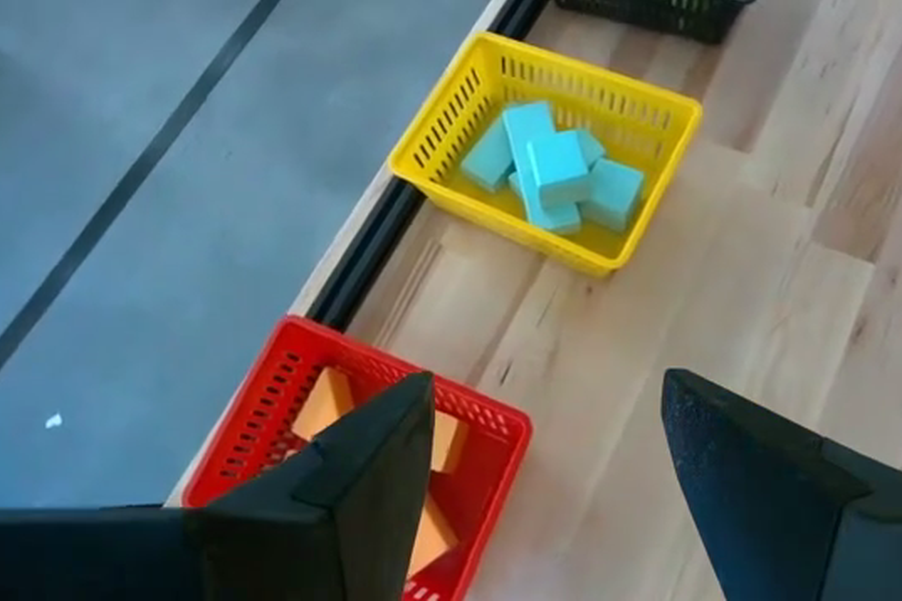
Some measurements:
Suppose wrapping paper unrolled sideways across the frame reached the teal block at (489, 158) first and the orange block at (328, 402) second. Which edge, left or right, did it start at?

Right.

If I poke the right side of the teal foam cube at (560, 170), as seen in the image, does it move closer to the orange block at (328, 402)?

Yes.

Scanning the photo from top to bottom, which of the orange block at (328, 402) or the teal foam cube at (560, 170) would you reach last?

The orange block.

